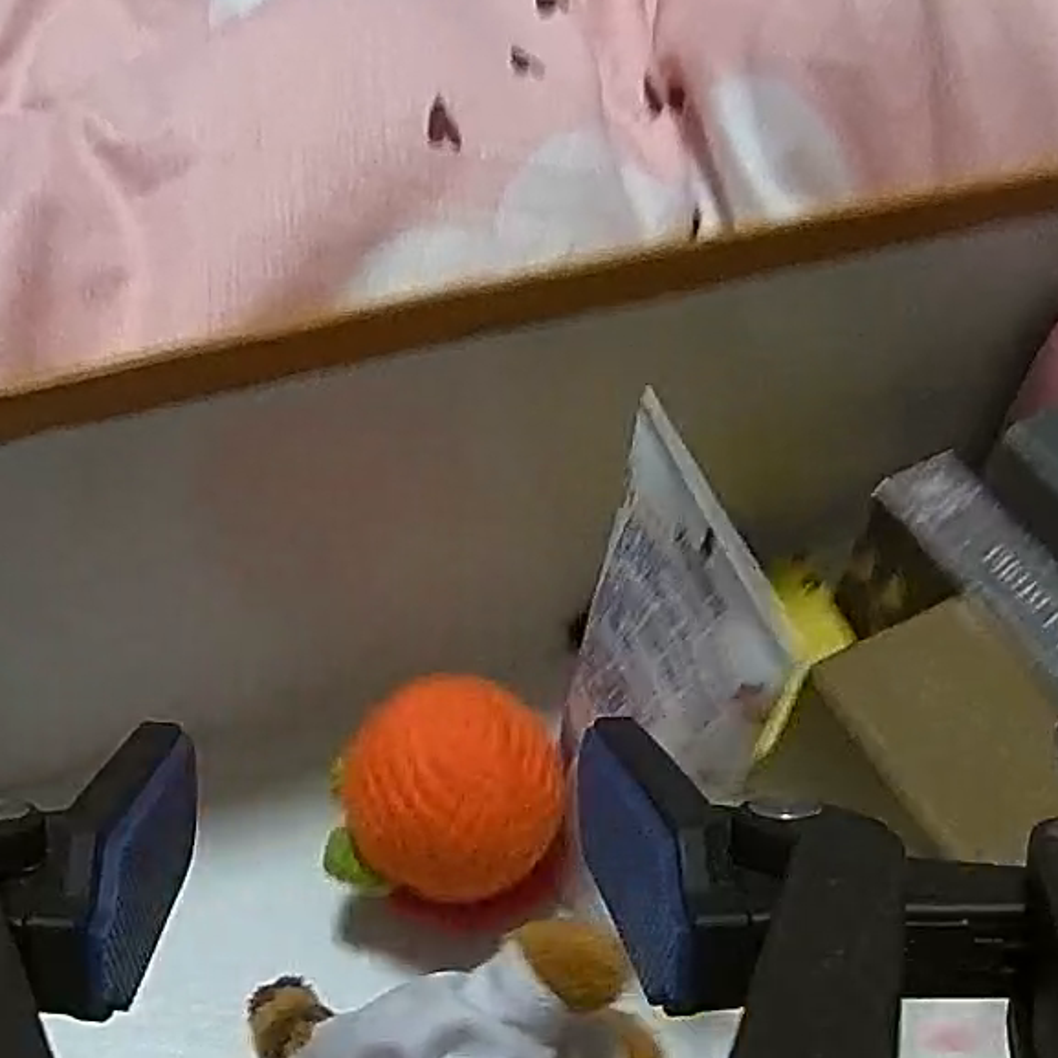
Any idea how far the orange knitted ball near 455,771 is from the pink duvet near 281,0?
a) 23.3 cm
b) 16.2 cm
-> a
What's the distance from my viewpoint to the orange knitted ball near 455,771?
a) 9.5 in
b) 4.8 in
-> a
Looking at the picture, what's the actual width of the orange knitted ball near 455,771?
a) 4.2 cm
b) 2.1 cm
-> a
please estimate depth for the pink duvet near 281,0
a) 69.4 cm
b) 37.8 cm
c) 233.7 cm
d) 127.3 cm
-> b
